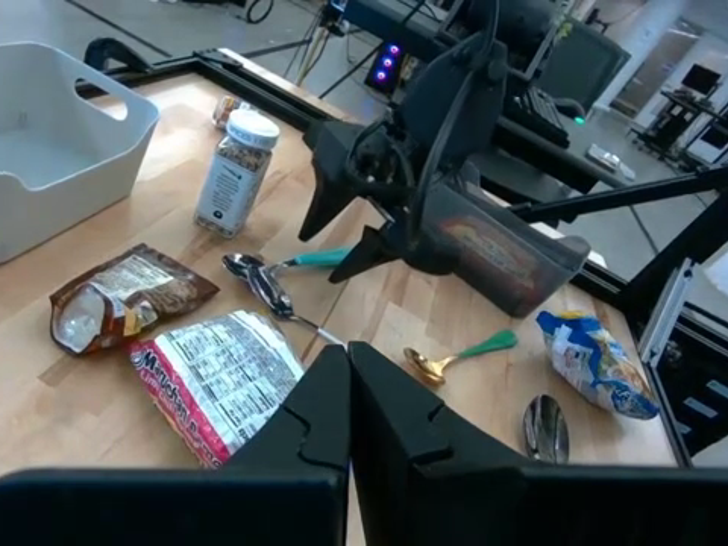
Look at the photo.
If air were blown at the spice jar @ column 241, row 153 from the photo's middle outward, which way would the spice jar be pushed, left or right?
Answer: Left
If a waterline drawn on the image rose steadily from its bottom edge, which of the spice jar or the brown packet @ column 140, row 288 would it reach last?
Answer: The spice jar
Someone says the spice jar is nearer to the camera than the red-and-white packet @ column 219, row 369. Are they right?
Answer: No
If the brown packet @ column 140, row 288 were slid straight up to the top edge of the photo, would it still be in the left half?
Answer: Yes
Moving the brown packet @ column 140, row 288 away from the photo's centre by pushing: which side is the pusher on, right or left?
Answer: Right
